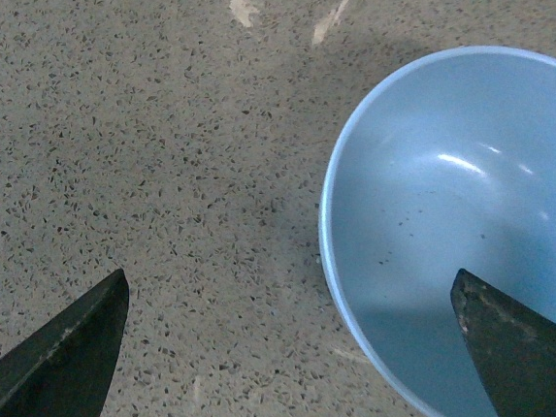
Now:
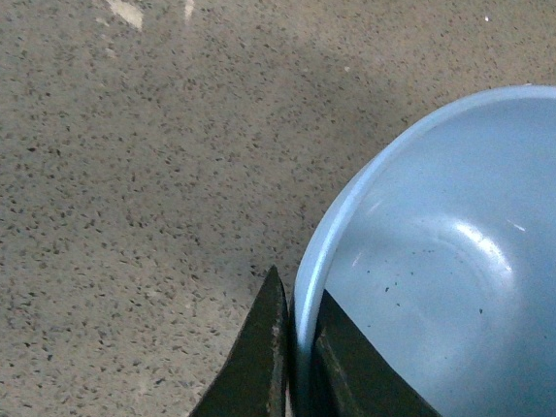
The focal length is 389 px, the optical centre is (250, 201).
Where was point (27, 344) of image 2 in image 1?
[255, 297]
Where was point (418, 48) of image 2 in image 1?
out of view
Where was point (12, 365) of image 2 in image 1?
[242, 316]
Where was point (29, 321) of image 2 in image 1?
[255, 275]
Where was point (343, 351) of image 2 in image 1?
on the gripper
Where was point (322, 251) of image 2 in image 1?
moved
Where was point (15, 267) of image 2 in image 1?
[239, 223]
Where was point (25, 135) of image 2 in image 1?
[240, 99]
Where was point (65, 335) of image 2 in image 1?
[288, 290]
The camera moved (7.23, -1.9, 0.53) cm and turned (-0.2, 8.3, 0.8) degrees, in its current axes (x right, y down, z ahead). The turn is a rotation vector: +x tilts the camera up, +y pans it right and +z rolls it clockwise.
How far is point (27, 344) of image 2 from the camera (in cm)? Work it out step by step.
Same point in image 1: (255, 297)
Lens distortion: small
Corrected for the turn = (255, 297) rotated by (0.2, -8.3, -0.8) degrees = (200, 297)
Parallax in x = 200 − 27 = 173 px
Pixels from centre = 200 − 250 = -50 px
Depth = (focal length × move right − pixels from centre × move ahead) ÷ parallax = (389 × 7.23 − (-50) × 0.53) ÷ 173 = (2812.47 − (-26.5)) ÷ 173 = 2838.97 ÷ 173 = 16.4 cm
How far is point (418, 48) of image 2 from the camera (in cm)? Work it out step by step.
Same point in image 1: out of view, so can't triangulate
Estimated depth ≈ 24.6 cm
